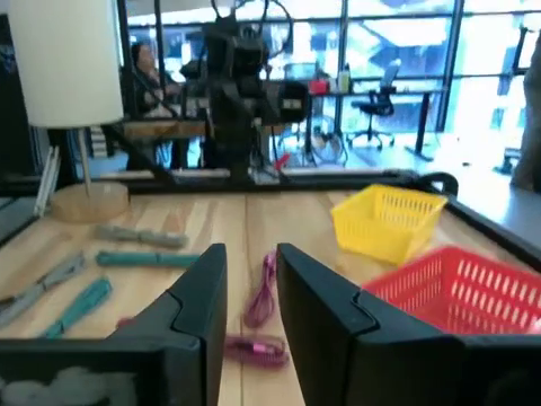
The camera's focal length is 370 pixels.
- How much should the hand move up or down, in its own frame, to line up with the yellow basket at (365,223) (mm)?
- Down 141 mm.
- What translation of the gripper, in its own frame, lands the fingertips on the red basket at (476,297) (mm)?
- Right 245 mm / down 165 mm / forward 217 mm.
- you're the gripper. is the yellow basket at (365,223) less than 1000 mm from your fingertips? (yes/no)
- Yes.
